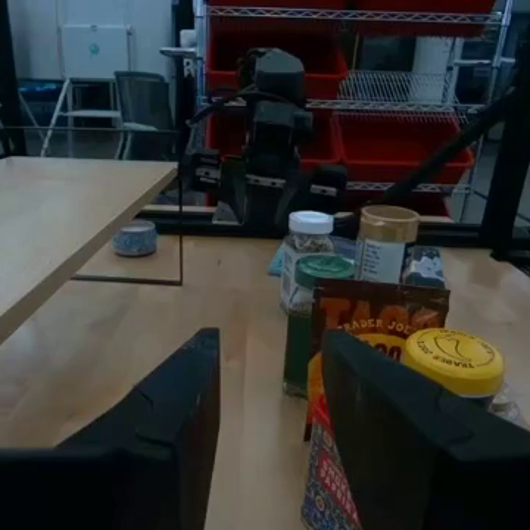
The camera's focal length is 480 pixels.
On which side should I place a label so it sits over the yellow lid at pixel [451, 355], right or left?
Right
In a depth map from this camera where larger values mean farther, would the yellow lid at pixel [451, 355] have a larger value than the white lid at pixel [312, 223]?
No
Suppose the image is cut in two down the middle and only the left piece is saved. Is the yellow lid at pixel [451, 355] in the saved piece?
No
Cropping in from just one edge, from which edge, top or bottom, would the yellow lid at pixel [451, 355] survive longer than the white lid at pixel [312, 223]?
Top
At a constant speed, which of the yellow lid at pixel [451, 355] or the green lid at pixel [315, 262] would the camera reach sooner if heading straight for it?
The yellow lid
